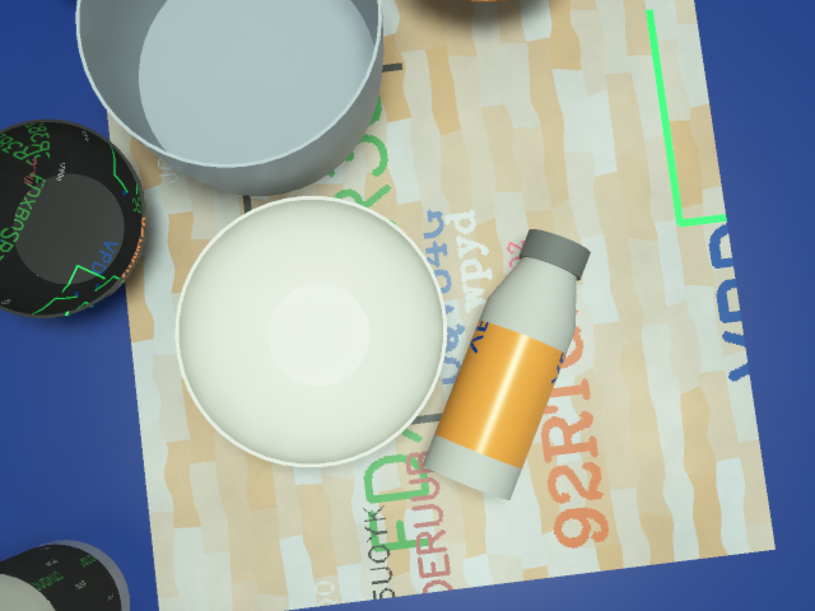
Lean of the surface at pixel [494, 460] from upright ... 71 deg
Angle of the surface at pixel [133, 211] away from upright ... 37 deg
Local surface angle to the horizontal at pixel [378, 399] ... 38 deg
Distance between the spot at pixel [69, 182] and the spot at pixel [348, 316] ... 14.7 cm
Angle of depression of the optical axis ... 86 deg
